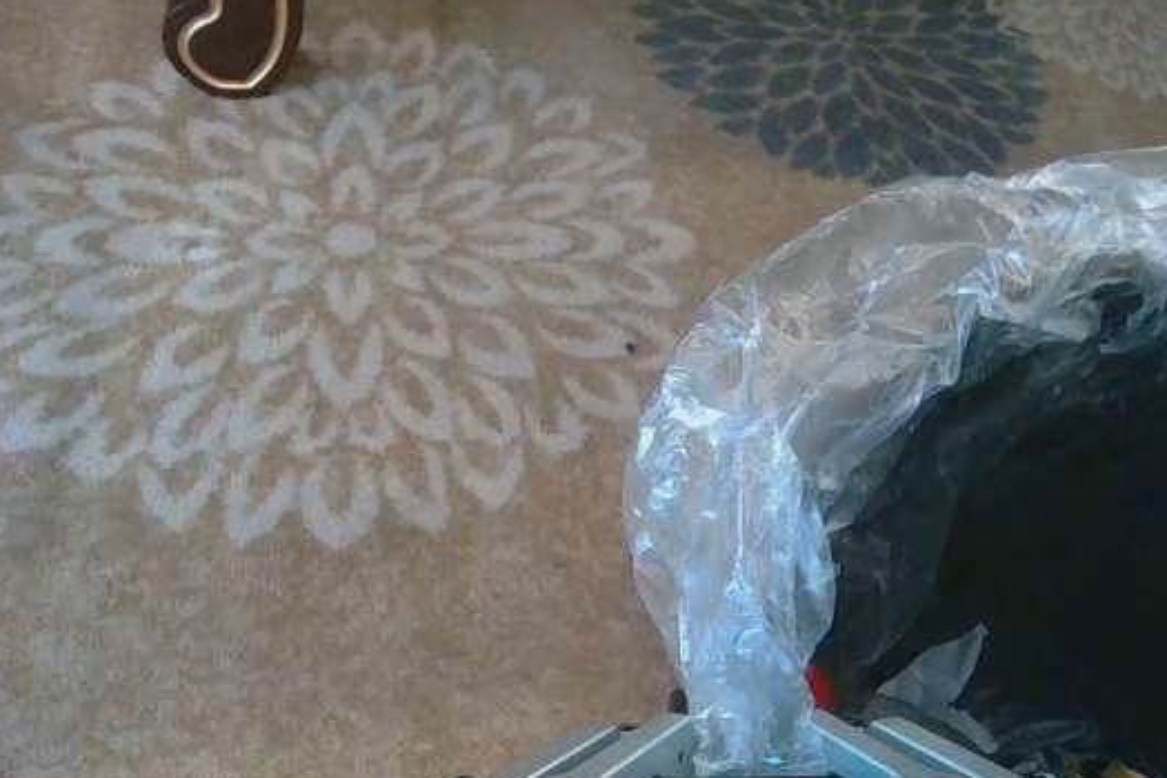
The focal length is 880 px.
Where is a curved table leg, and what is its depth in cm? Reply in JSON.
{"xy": [232, 18], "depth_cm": 57.6}
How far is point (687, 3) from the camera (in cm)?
76.5
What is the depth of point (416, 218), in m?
0.595
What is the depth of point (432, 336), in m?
0.549
